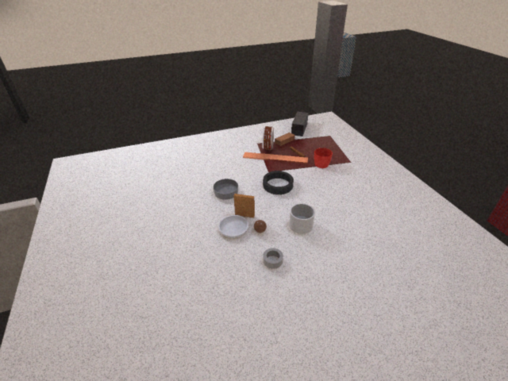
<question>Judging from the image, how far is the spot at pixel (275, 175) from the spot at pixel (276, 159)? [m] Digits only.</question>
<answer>0.108</answer>
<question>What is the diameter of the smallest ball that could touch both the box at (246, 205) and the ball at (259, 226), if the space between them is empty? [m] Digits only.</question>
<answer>0.036</answer>
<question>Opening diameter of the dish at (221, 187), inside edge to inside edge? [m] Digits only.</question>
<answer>0.075</answer>
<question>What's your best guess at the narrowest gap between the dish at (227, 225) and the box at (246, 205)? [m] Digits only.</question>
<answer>0.011</answer>
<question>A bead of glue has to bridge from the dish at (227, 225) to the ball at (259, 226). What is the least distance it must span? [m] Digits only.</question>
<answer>0.015</answer>
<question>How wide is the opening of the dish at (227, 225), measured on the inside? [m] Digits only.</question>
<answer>0.074</answer>
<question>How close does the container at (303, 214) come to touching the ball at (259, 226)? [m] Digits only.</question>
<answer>0.064</answer>
